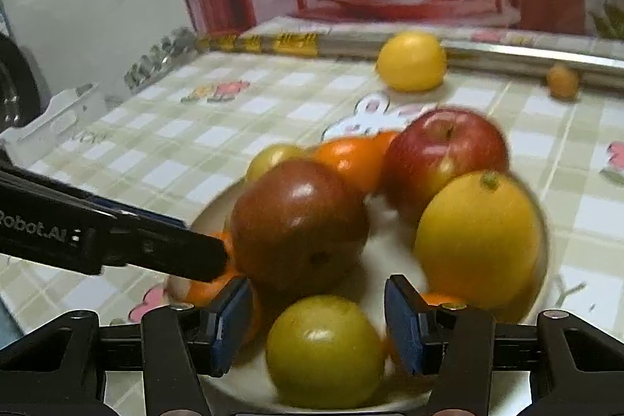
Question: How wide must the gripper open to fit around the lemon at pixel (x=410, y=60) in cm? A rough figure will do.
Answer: 6 centimetres

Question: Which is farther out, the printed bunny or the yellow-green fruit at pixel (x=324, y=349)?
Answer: the printed bunny

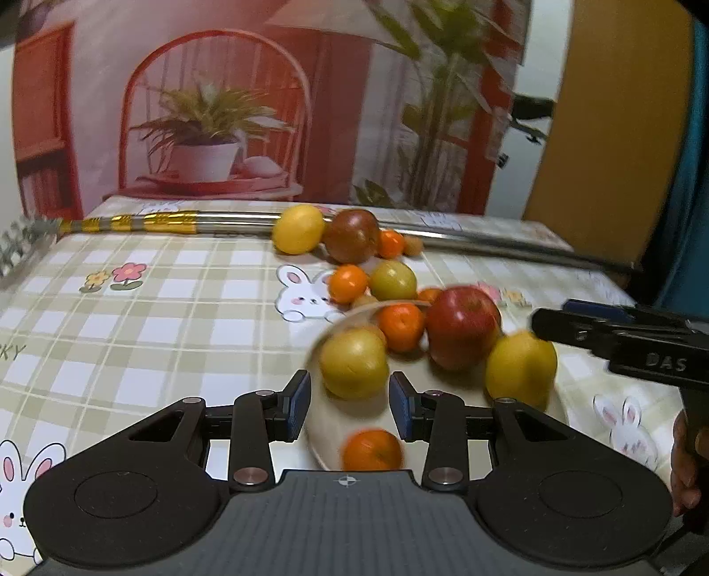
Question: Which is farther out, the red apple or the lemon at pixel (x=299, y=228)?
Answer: the lemon

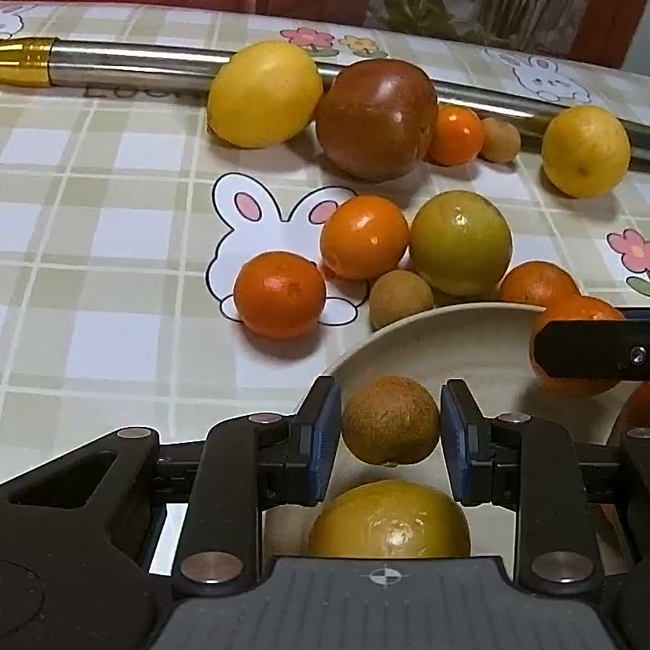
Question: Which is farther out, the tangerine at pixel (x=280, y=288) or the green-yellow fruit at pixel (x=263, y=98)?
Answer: the green-yellow fruit

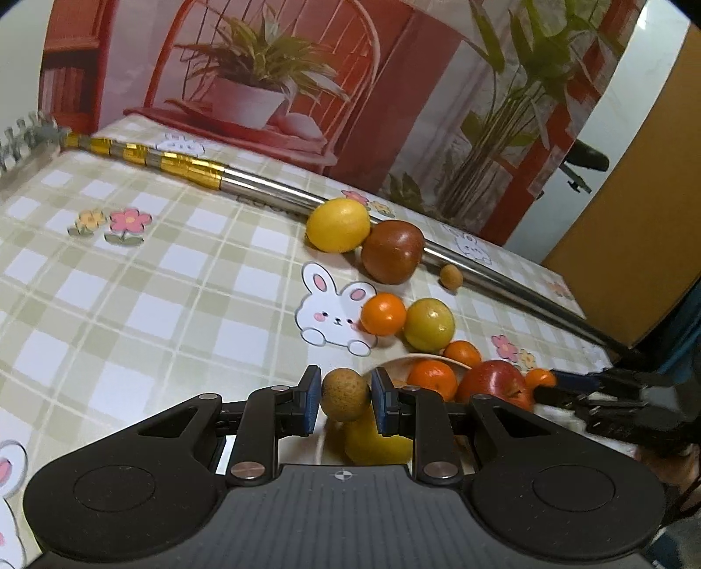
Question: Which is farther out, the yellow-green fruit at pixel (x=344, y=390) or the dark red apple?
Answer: the dark red apple

